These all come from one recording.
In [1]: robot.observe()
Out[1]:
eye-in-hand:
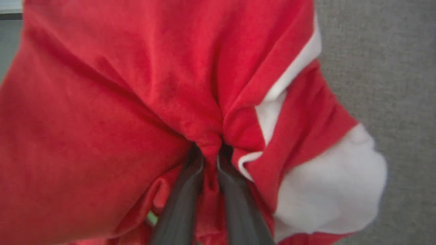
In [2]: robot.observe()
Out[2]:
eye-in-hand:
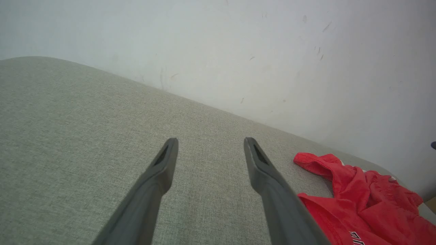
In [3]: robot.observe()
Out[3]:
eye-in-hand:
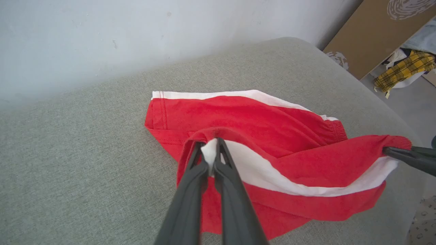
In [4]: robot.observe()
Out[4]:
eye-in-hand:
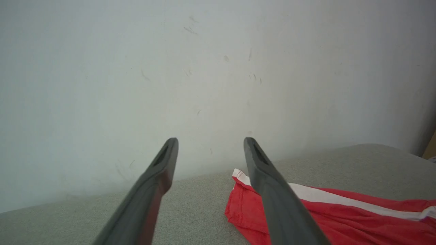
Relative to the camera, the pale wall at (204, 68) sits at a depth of 17 in.
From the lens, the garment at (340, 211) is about 9 in away.
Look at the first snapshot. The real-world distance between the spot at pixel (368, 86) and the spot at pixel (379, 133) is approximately 1 in.
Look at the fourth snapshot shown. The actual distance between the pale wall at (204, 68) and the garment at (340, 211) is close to 15 in.
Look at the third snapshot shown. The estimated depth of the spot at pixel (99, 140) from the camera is 9 in.
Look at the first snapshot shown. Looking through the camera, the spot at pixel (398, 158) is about 3 in away.
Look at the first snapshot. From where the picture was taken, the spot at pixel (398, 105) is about 3 in away.
